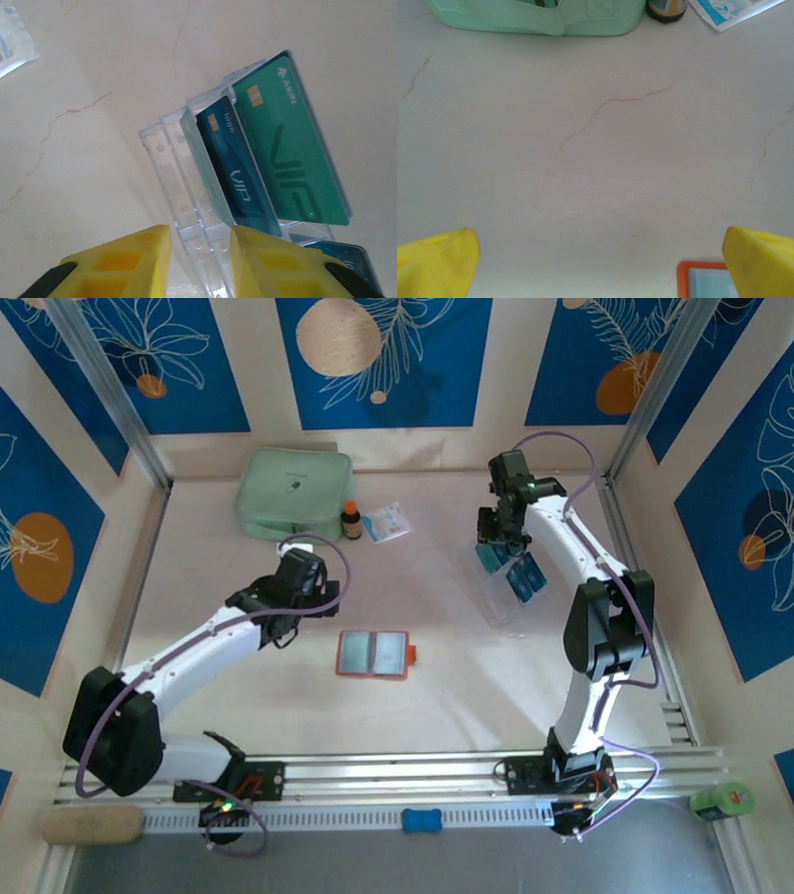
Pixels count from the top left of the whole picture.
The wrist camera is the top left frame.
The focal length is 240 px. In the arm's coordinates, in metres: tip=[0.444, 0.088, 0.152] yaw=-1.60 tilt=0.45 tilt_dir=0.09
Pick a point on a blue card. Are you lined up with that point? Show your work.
Blue card: at (231, 168)
Going straight down, the gripper lands at: (208, 182)
Offset right in the picture ≈ 0.016 m
Offset up in the picture ≈ 0.020 m
Picture right, in the arm's axes = (cos(yaw), sin(yaw)) = (cos(-1.60), sin(-1.60)) = (-0.029, -1.000)
Picture up, in the arm's axes = (-sin(yaw), cos(yaw)) = (1.000, -0.029)
Move = offset right × picture right + offset up × picture up = 0.016 × (-0.029, -1.000) + 0.020 × (1.000, -0.029) = (0.020, -0.017) m
New position = tip + move = (0.444, 0.088) + (0.020, -0.017) = (0.464, 0.071) m
Length of the move = √(0.020² + (-0.017)²) = 0.026 m
Lined up (within 0.02 m)? 0.026 ≥ 0.02, so no
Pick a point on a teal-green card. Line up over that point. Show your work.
Teal-green card: at (291, 156)
Going straight down, the gripper lands at: (208, 182)
Offset right in the picture ≈ 0.045 m
Offset up in the picture ≈ 0.029 m
Picture right, in the arm's axes = (cos(yaw), sin(yaw)) = (cos(-1.60), sin(-1.60)) = (-0.029, -1.000)
Picture up, in the arm's axes = (-sin(yaw), cos(yaw)) = (1.000, -0.029)
Move = offset right × picture right + offset up × picture up = 0.045 × (-0.029, -1.000) + 0.029 × (1.000, -0.029) = (0.028, -0.046) m
New position = tip + move = (0.444, 0.088) + (0.028, -0.046) = (0.472, 0.042) m
Length of the move = √(0.028² + (-0.046)²) = 0.054 m
Already lined up (within 0.02 m)? 0.054 ≥ 0.02, so no
